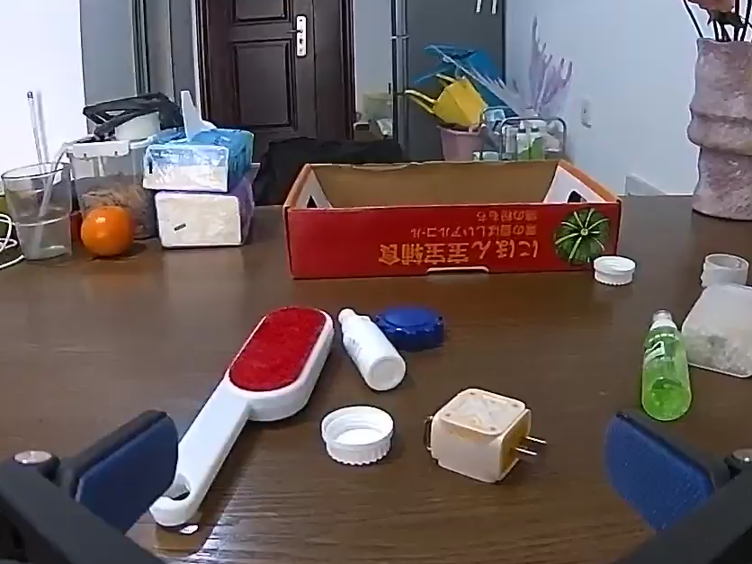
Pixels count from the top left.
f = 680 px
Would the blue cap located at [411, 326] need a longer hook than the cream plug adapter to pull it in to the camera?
Yes.
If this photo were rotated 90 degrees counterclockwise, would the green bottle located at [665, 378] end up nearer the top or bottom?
Top.
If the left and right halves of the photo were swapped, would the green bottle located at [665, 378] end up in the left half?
Yes.
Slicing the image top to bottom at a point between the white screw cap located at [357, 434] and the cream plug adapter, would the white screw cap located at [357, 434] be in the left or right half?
Left.
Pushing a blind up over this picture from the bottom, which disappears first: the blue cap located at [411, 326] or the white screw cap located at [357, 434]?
The white screw cap.
